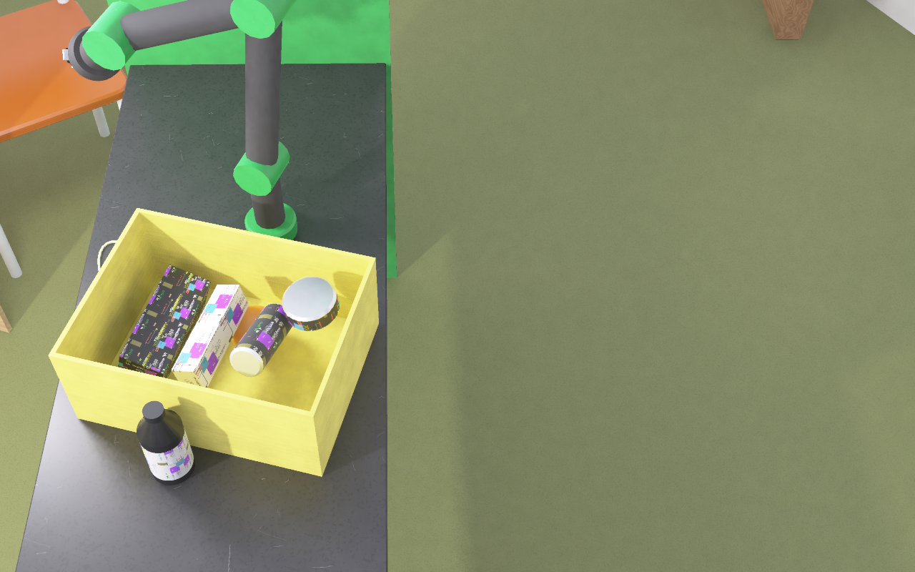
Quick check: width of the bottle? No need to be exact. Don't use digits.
six centimetres
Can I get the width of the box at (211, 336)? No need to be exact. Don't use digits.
six centimetres
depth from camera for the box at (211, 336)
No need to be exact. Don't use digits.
one hundred sixty-two centimetres
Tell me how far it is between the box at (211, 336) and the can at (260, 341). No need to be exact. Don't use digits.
eight centimetres
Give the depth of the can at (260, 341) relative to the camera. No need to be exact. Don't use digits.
one hundred fifty-nine centimetres
